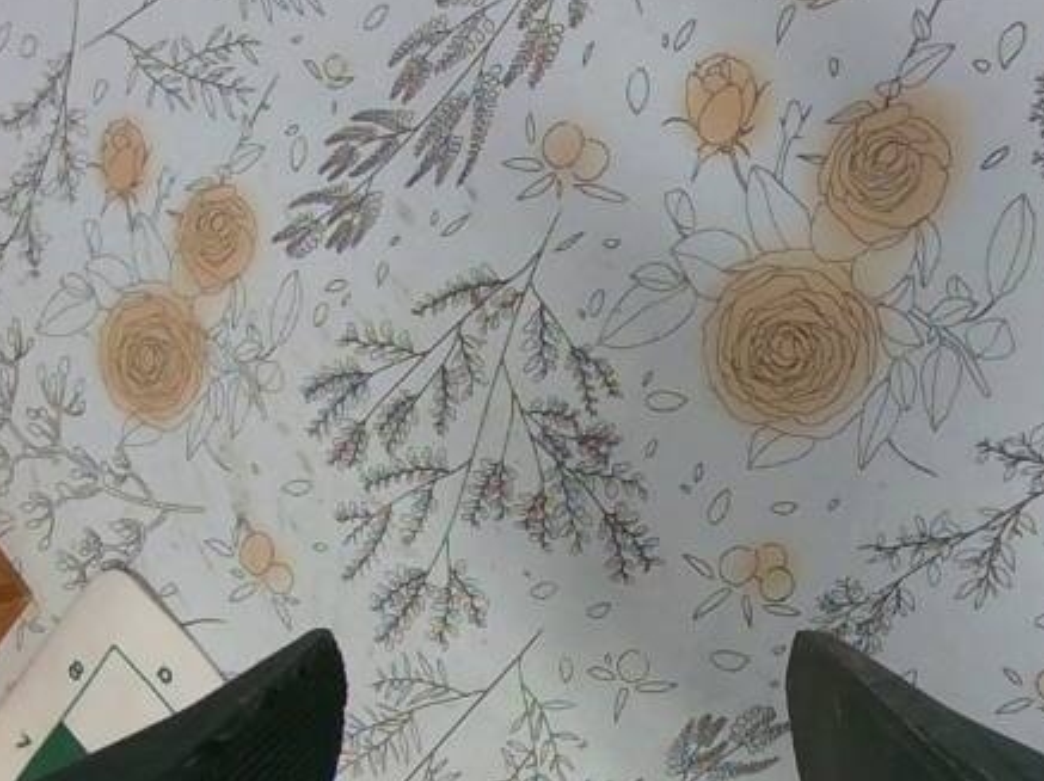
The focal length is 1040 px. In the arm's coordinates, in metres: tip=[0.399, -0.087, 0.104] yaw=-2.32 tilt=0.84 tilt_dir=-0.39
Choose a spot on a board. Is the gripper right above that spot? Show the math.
Board: at (118, 672)
Going straight down, the gripper lands at: (730, 565)
Offset right in the image ≈ -0.189 m
Offset up in the image ≈ -0.042 m
Image right, in the arm's axes = (cos(yaw), sin(yaw)) = (cos(-2.32), sin(-2.32)) = (-0.681, -0.732)
Image up, in the arm's axes = (-sin(yaw), cos(yaw)) = (0.732, -0.681)
Move = offset right · image right + offset up · image up = -0.189 · (-0.681, -0.732) + (-0.042) · (0.732, -0.681) = (0.098, 0.167) m
New position = tip + move = (0.399, -0.087) + (0.098, 0.167) = (0.497, 0.080) m
Distance to move = √(0.098² + 0.167²) = 0.194 m
Lined up (within 0.02 m)? 0.194 ≥ 0.02, so no
